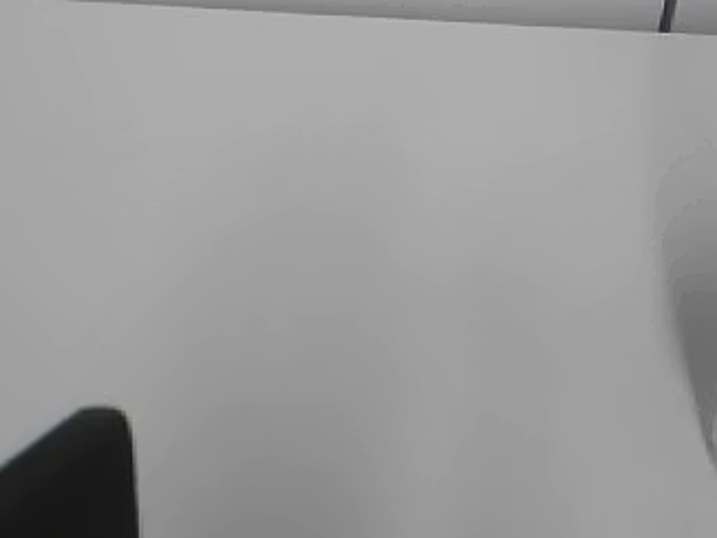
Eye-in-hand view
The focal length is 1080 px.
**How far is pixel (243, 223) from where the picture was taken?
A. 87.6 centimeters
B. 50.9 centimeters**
B

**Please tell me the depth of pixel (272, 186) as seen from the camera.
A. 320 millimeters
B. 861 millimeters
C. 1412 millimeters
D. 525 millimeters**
D

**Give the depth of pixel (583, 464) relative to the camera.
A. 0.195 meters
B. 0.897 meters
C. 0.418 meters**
C

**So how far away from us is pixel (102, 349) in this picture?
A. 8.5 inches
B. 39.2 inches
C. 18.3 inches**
C

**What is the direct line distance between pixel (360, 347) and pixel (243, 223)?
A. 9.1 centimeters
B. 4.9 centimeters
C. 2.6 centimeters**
A

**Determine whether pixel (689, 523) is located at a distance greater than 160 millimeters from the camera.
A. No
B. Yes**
B

